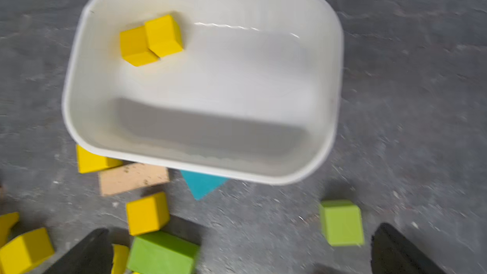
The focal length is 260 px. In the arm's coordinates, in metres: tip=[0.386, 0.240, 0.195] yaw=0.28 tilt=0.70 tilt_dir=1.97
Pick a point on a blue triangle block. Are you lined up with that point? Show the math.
Blue triangle block: at (201, 182)
Spot straight below the gripper: (257, 195)
Offset right in the image ≈ -0.060 m
Offset up in the image ≈ 0.011 m
Image right, in the arm's axes = (cos(yaw), sin(yaw)) = (cos(0.28), sin(0.28)) = (0.961, 0.276)
Image up, in the arm's axes = (-sin(yaw), cos(yaw)) = (-0.276, 0.961)
Move = offset right * image right + offset up * image up = -0.060 * (0.961, 0.276) + 0.011 * (-0.276, 0.961) = (-0.061, -0.006) m
Goal = tip + move = (0.386, 0.240) + (-0.061, -0.006) = (0.325, 0.234) m
Length of the move = sqrt((-0.061)^2 + (-0.006)^2) = 0.061 m
Lined up (within 0.02 m)? 0.061 >= 0.02, so no
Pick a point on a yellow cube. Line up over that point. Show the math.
Yellow cube: at (146, 210)
Spot straight below the gripper: (257, 195)
Offset right in the image ≈ -0.106 m
Offset up in the image ≈ -0.012 m
Image right, in the arm's axes = (cos(yaw), sin(yaw)) = (cos(0.28), sin(0.28)) = (0.961, 0.276)
Image up, in the arm's axes = (-sin(yaw), cos(yaw)) = (-0.276, 0.961)
Move = offset right * image right + offset up * image up = -0.106 * (0.961, 0.276) + (-0.012) * (-0.276, 0.961) = (-0.099, -0.041) m
Goal = tip + move = (0.386, 0.240) + (-0.099, -0.041) = (0.287, 0.199) m
Length of the move = sqrt((-0.099)^2 + (-0.041)^2) = 0.107 m
Lined up to begin with (within 0.02 m)? 0.107 >= 0.02, so no
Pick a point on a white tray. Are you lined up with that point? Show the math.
White tray: at (229, 109)
Spot straight below the gripper: (257, 195)
Offset right in the image ≈ -0.029 m
Offset up in the image ≈ 0.083 m
Image right, in the arm's axes = (cos(yaw), sin(yaw)) = (cos(0.28), sin(0.28)) = (0.961, 0.276)
Image up, in the arm's axes = (-sin(yaw), cos(yaw)) = (-0.276, 0.961)
Move = offset right * image right + offset up * image up = -0.029 * (0.961, 0.276) + 0.083 * (-0.276, 0.961) = (-0.051, 0.072) m
Goal = tip + move = (0.386, 0.240) + (-0.051, 0.072) = (0.335, 0.312) m
Length of the move = sqrt((-0.051)^2 + 0.072^2) = 0.088 m
Lined up (within 0.02 m)? 0.088 >= 0.02, so no
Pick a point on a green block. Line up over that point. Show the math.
Green block: at (162, 255)
Spot straight below the gripper: (257, 195)
Offset right in the image ≈ -0.088 m
Offset up in the image ≈ -0.050 m
Image right, in the arm's axes = (cos(yaw), sin(yaw)) = (cos(0.28), sin(0.28)) = (0.961, 0.276)
Image up, in the arm's axes = (-sin(yaw), cos(yaw)) = (-0.276, 0.961)
Move = offset right * image right + offset up * image up = -0.088 * (0.961, 0.276) + (-0.050) * (-0.276, 0.961) = (-0.071, -0.072) m
Goal = tip + move = (0.386, 0.240) + (-0.071, -0.072) = (0.315, 0.168) m
Length of the move = sqrt((-0.071)^2 + (-0.072)^2) = 0.101 m
Lined up to begin with (within 0.02 m)? 0.101 >= 0.02, so no
